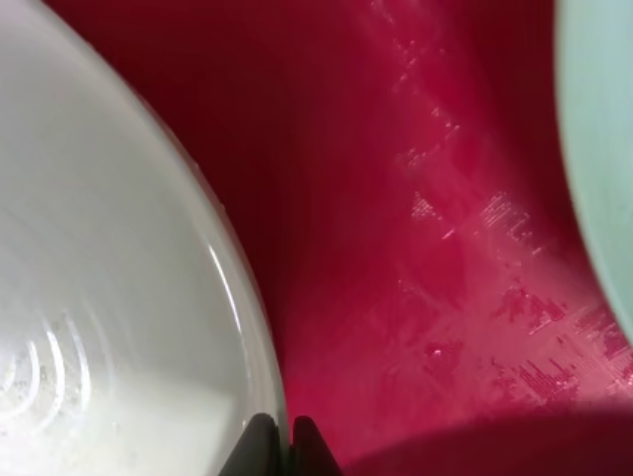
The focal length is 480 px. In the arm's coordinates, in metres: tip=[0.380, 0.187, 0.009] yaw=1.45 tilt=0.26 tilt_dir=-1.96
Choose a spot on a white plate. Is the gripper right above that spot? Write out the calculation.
White plate: at (61, 355)
Spot straight below the gripper: (297, 392)
Offset right in the image ≈ -0.062 m
Offset up in the image ≈ 0.001 m
Image right, in the arm's axes = (cos(yaw), sin(yaw)) = (cos(1.45), sin(1.45)) = (0.121, 0.993)
Image up, in the arm's axes = (-sin(yaw), cos(yaw)) = (-0.993, 0.121)
Move = offset right × image right + offset up × image up = -0.062 × (0.121, 0.993) + 0.001 × (-0.993, 0.121) = (-0.008, -0.061) m
Goal = tip + move = (0.380, 0.187) + (-0.008, -0.061) = (0.372, 0.126) m
Distance to move = √((-0.008)² + (-0.061)²) = 0.062 m
Lined up (within 0.02 m)? 0.062 ≥ 0.02, so no
